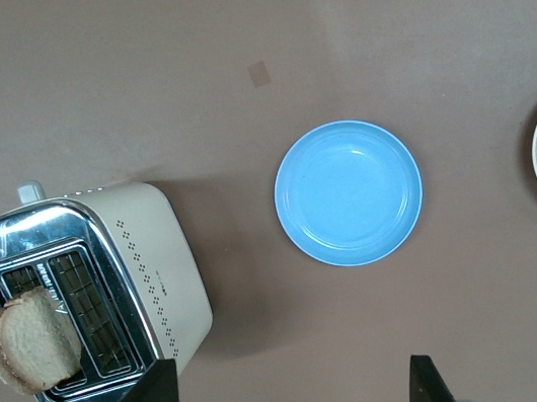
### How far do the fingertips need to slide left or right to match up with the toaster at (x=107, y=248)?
204 mm to the left, roughly.

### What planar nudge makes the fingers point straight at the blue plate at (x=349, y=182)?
48 mm to the right and 76 mm up should do it.

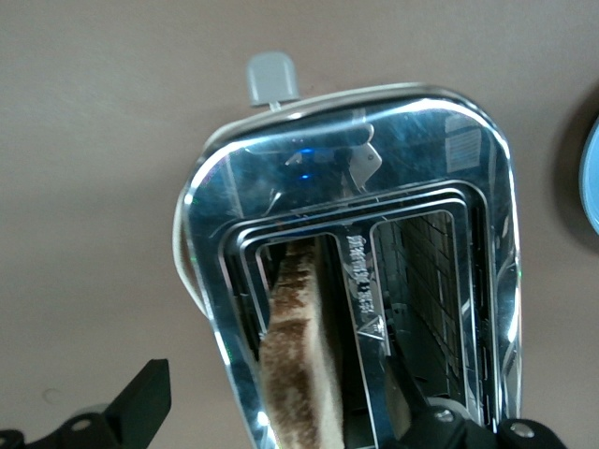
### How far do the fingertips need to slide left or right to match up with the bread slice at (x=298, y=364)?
9 mm to the right, roughly.

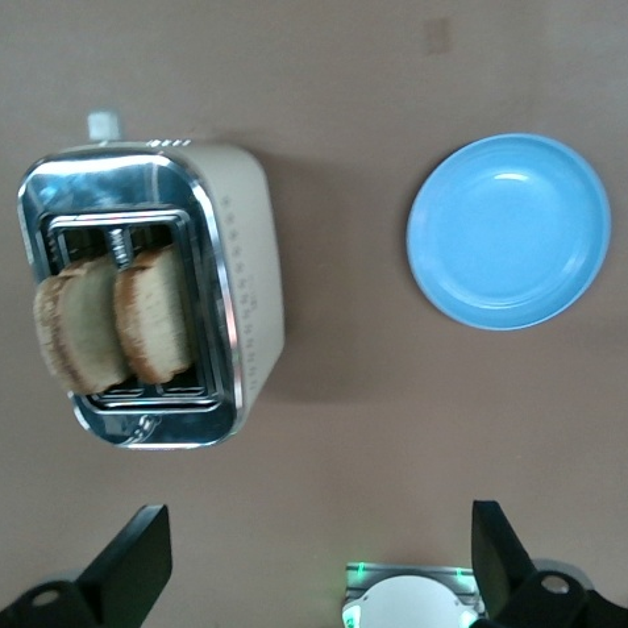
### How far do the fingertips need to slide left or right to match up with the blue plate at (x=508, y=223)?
165 mm to the right, roughly.

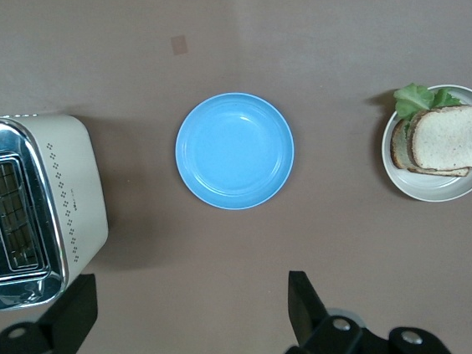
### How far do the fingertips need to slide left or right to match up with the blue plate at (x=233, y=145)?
42 mm to the right, roughly.

